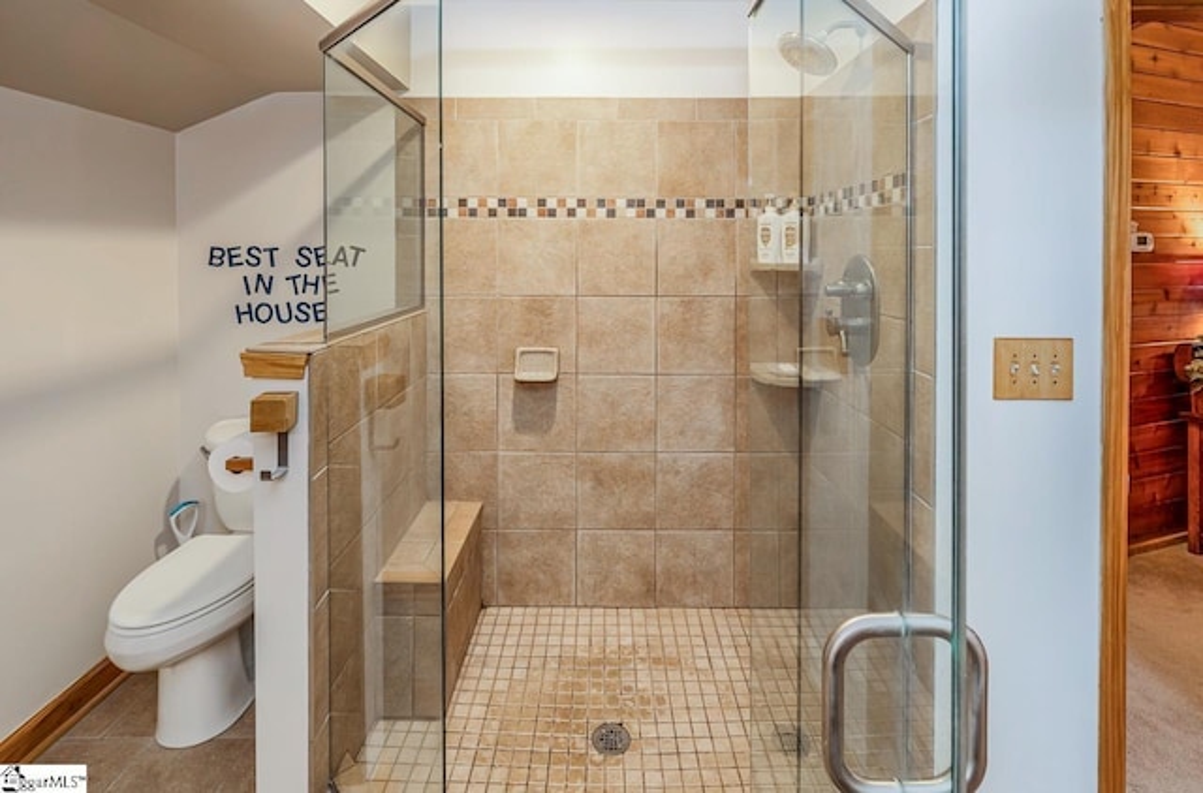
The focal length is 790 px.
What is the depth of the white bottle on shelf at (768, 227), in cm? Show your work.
Opposite edges: (769, 197), (768, 265)
Physical size ≈ 20.6 cm
Apparent size = √((769 - 768)² + (265 - 197)²) = 68 px
Depth = focal length · physical size / apparent size = 790 · 20.6 / 68 = 239.3 cm
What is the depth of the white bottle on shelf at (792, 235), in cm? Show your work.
Opposite edges: (791, 204), (790, 265)
Physical size ≈ 16.1 cm
Apparent size = √((791 - 790)² + (265 - 204)²) = 61 px
Depth = focal length · physical size / apparent size = 790 · 16.1 / 61 = 208.5 cm
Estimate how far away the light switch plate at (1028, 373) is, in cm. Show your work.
Opposite edges: (992, 369), (1074, 369)
Physical size ≈ 14.8 cm
Apparent size = 1074 - 992 = 82 px
Depth = focal length · physical size / apparent size = 790 · 14.8 / 82 = 142.6 cm
